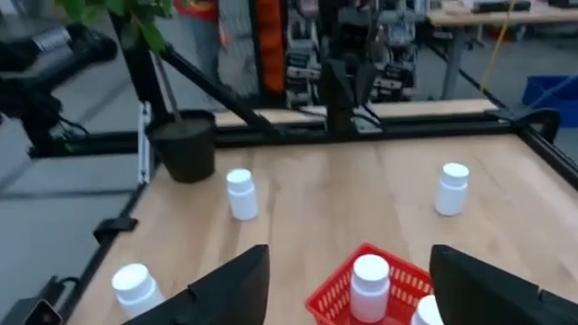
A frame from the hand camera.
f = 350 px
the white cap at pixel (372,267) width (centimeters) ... 3.5
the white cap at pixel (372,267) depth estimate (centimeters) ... 35.5
